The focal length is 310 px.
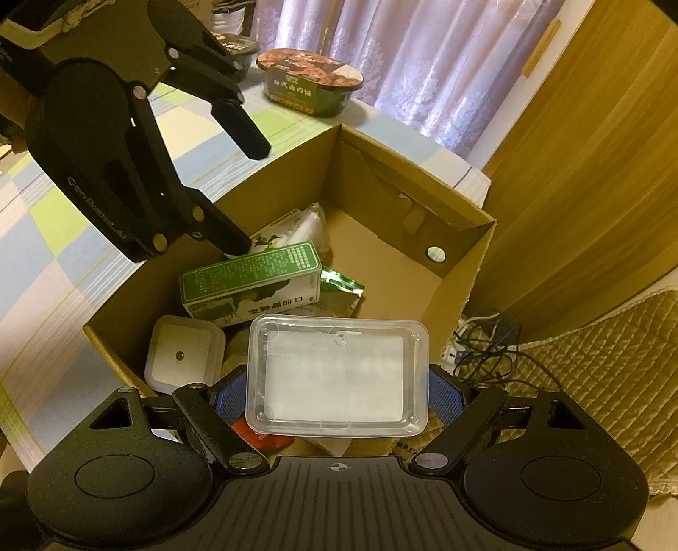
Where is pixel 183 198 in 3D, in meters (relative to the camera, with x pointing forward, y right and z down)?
(0.120, -0.066, -0.040)

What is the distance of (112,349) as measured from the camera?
200 mm

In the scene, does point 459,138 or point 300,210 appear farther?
point 459,138

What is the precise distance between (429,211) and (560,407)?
11.96 inches

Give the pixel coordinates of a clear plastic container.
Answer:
(337, 377)

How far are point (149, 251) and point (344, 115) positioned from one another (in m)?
0.564

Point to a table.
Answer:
(55, 237)

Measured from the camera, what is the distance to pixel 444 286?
0.368 meters

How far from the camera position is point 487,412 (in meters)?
0.077

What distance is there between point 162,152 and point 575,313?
35.74 inches

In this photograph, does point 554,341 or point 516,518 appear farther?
point 554,341

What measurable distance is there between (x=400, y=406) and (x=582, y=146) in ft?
1.943

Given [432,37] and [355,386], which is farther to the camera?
[432,37]

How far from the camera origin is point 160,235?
109mm

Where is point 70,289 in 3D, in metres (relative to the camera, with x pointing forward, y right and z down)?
(0.284, -0.329, -0.003)

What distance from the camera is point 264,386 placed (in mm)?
136

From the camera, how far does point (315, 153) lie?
331 millimetres

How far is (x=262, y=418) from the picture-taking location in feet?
0.422

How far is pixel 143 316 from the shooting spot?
0.223 metres
